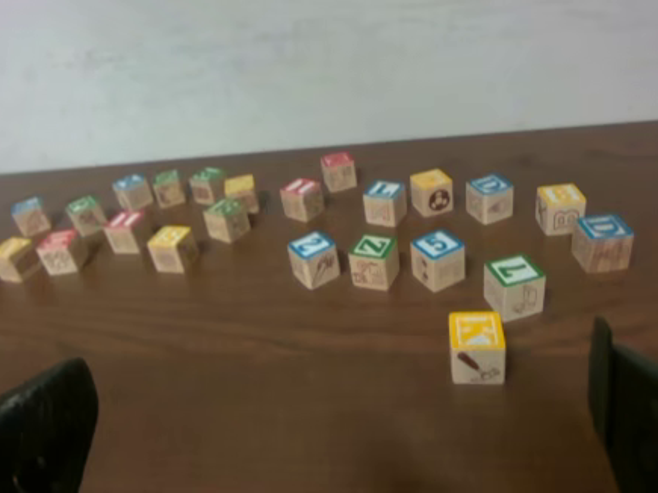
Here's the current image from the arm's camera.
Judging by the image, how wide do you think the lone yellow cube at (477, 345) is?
1.2 inches
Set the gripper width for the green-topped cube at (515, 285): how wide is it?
1.6 inches
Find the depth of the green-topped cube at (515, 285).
12.5 inches
